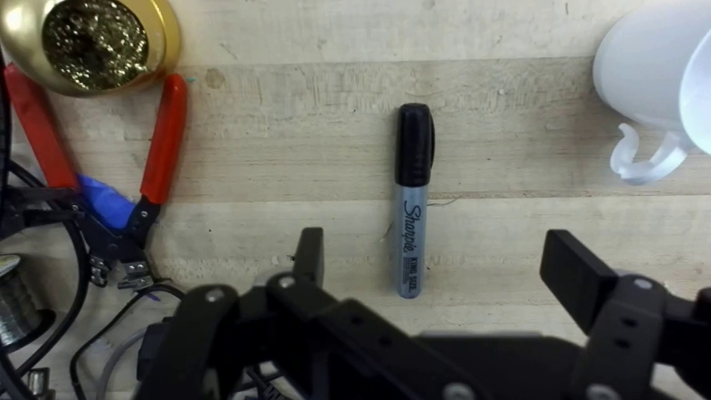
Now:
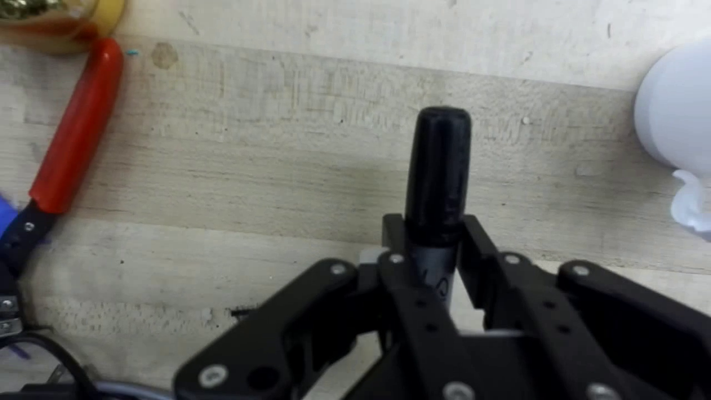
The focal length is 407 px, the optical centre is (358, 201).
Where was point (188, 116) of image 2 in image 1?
[239, 121]
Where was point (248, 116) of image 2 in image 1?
[283, 116]
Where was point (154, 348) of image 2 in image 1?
[241, 286]
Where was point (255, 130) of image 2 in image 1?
[290, 126]
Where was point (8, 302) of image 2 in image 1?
[141, 265]
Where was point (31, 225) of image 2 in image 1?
[145, 213]
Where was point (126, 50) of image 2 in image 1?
[186, 78]
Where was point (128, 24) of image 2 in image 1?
[184, 57]
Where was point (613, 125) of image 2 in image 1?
[575, 86]
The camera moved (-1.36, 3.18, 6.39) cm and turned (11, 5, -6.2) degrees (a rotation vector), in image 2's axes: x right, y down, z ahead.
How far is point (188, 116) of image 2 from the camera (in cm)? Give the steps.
Same point in image 1: (239, 121)
Lens distortion: small
Corrected for the turn = (239, 121) rotated by (-11, -5, 6.2) degrees = (208, 185)
Shift in y = 185 - 116 = 69 px
Pixels from centre = 185 - 201 = -16 px
Depth = (focal length * move down - pixels from centre * move ahead) / shift = (407 * 3.18 - (-16) * 6.39) / 69 = (1294.26 - (-102.24)) / 69 = 1396.5 / 69 = 20.2 cm
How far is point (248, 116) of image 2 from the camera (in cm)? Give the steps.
Same point in image 1: (283, 116)
Lens distortion: small
Corrected for the turn = (283, 116) rotated by (-11, -5, 6.2) degrees = (253, 185)
Shift in y = 185 - 116 = 69 px
Pixels from centre = 185 - 201 = -16 px
Depth = (focal length * move down - pixels from centre * move ahead) / shift = (407 * 3.18 - (-16) * 6.39) / 69 = (1294.26 - (-102.24)) / 69 = 1396.5 / 69 = 20.2 cm
